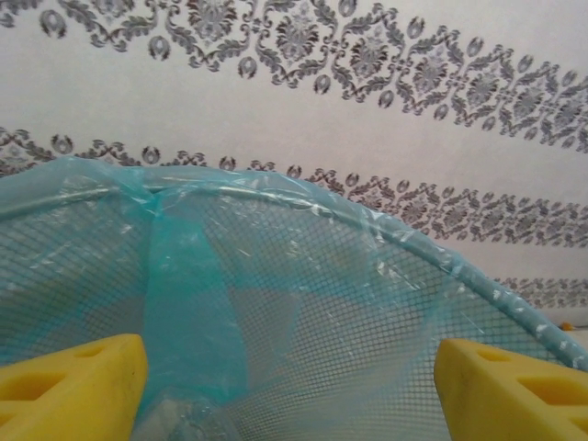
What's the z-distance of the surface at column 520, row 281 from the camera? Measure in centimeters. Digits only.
54.1

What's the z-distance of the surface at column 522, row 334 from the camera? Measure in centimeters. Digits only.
15.0

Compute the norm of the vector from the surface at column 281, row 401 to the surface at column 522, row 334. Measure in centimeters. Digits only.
14.6

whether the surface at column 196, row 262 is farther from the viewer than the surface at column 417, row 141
no

